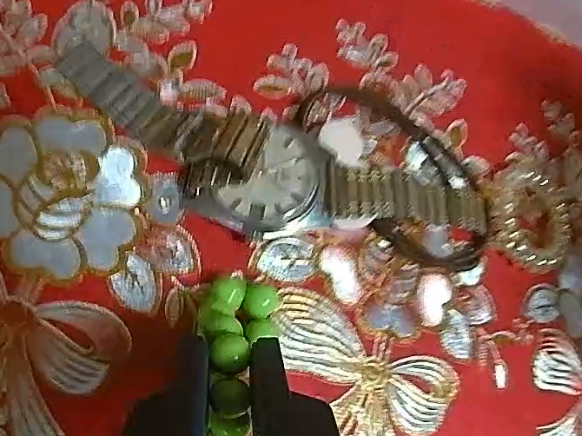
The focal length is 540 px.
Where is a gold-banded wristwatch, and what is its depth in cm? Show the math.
Position in the image: (258, 176)
Endpoints: (242, 232), (279, 122)
Span in pixels = sqrt((279 - 242)^2 + (232 - 122)^2) = 116 px
Actual span ≈ 3.4 cm
Distance from the camera = focal length * actual span / span in pixels = 540 * 3.4 / 116 = 15.8 cm
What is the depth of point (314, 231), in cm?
16.0
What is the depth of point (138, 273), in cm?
14.4
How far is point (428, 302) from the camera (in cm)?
16.2
